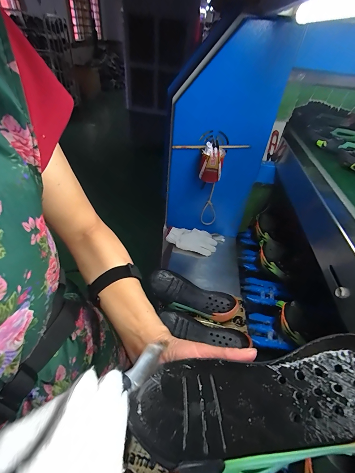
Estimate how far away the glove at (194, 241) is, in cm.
86.6
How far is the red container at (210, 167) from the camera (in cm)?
71.9
